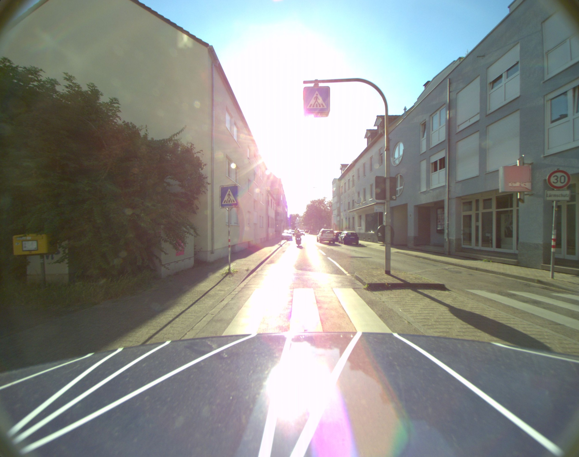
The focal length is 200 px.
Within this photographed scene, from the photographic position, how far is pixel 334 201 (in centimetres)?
4370

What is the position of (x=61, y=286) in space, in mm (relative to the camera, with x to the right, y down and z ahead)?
(-5738, 1396, 5084)

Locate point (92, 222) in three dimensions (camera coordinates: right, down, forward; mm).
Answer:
(-4417, -194, 4533)

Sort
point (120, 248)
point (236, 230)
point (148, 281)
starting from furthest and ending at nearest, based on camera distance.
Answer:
point (236, 230)
point (148, 281)
point (120, 248)

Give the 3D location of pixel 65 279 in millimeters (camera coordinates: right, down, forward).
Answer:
(-5872, 1263, 5306)

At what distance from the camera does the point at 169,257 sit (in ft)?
21.6

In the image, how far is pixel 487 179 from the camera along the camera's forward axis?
9.72 meters

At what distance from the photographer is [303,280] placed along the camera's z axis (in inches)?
383

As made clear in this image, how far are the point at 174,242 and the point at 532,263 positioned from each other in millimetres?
13077

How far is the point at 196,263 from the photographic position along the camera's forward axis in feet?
29.3

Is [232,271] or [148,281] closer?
[148,281]

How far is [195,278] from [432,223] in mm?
17138

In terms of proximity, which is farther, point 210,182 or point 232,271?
point 210,182

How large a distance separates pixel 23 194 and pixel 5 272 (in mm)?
2721

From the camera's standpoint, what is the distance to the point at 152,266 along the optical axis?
610 cm

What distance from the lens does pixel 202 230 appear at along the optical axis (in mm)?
9056

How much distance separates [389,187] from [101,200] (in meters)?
20.9

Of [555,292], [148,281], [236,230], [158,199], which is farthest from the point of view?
[236,230]

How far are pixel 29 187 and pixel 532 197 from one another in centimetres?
1523

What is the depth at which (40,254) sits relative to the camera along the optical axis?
431 cm

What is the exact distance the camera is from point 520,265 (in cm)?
823

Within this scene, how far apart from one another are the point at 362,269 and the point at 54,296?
43.0 ft
